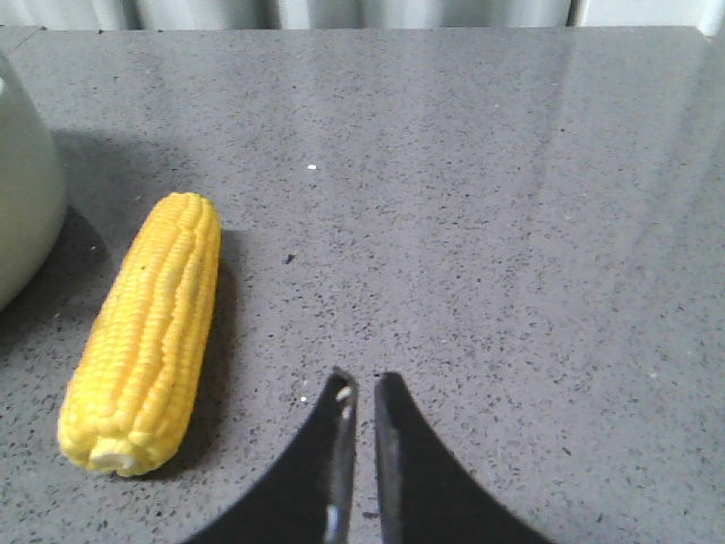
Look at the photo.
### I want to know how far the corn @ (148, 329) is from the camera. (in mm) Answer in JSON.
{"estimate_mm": 236}

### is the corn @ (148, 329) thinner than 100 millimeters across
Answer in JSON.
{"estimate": true}

